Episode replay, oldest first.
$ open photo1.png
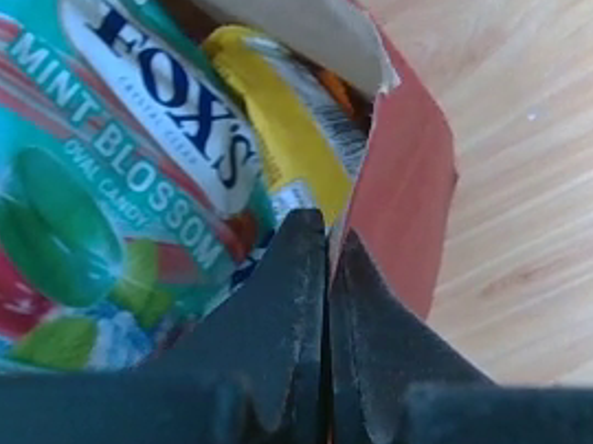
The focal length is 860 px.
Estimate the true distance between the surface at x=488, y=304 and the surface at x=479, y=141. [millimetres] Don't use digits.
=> Sixty-eight millimetres.
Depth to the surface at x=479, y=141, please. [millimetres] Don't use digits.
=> Three hundred fifty-eight millimetres.
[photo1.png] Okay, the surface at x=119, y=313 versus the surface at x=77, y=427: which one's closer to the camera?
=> The surface at x=77, y=427.
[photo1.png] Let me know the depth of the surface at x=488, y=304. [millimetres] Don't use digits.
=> Three hundred fifty-eight millimetres.
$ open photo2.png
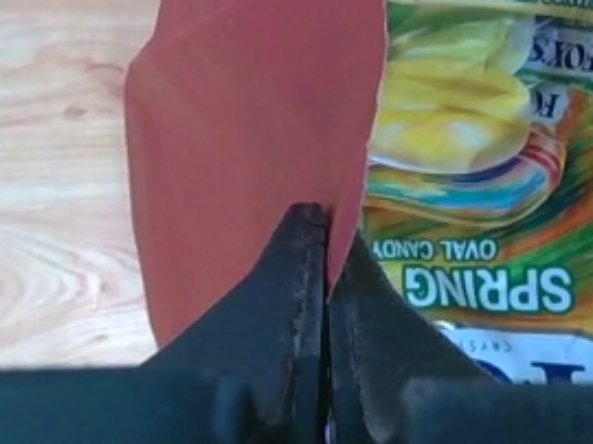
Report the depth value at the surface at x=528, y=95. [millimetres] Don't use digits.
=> Two hundred nine millimetres.
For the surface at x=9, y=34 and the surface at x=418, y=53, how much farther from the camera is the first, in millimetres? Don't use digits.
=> One hundred forty-two millimetres.
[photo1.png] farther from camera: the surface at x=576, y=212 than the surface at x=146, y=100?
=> Yes.
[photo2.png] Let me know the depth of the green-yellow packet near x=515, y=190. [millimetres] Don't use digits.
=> Two hundred six millimetres.
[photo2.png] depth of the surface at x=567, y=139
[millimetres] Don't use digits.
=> Two hundred five millimetres.
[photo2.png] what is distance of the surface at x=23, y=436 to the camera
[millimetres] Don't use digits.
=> Thirty-five millimetres.
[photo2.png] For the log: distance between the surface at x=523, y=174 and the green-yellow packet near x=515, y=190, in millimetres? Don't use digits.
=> Four millimetres.
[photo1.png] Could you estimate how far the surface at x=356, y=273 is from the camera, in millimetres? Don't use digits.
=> One hundred fourteen millimetres.
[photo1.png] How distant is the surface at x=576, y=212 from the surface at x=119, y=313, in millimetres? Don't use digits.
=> Two hundred two millimetres.
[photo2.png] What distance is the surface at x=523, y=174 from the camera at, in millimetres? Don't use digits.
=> Two hundred six millimetres.
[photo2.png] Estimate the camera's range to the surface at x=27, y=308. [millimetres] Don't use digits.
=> Three hundred sixty-three millimetres.
